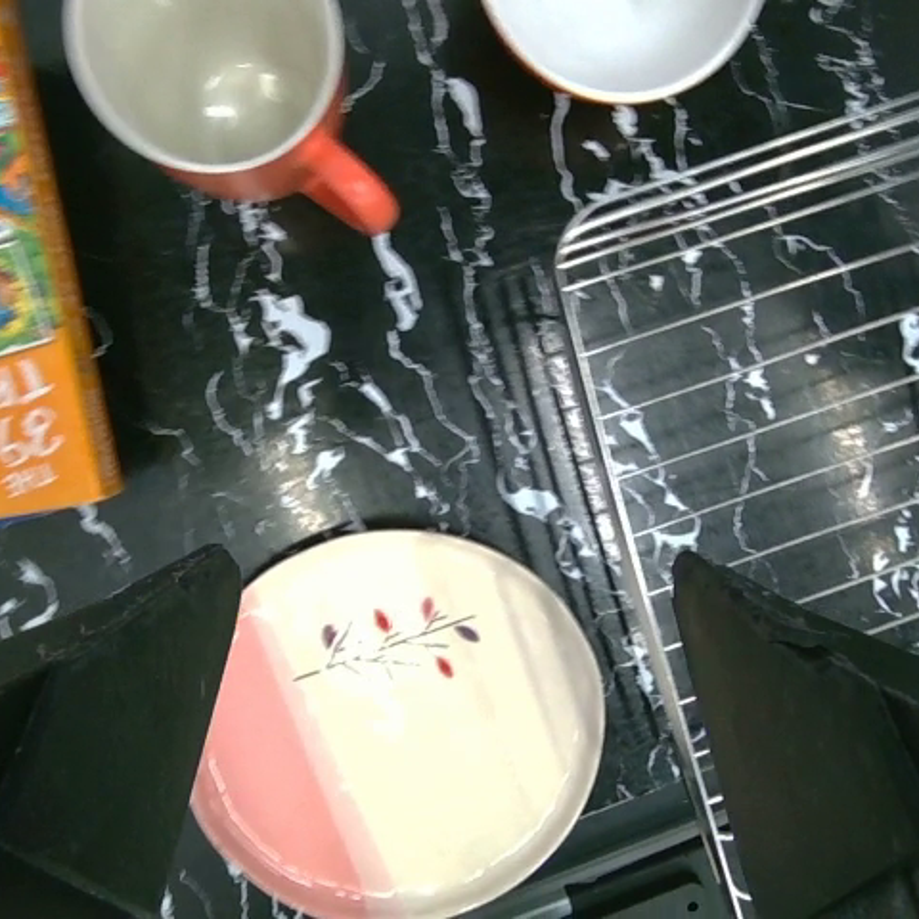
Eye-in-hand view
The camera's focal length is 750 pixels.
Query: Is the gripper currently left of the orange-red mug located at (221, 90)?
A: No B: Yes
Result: A
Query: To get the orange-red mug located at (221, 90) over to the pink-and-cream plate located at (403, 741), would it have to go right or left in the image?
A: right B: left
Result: A
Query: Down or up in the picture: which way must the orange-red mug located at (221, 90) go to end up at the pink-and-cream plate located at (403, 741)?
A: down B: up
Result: A
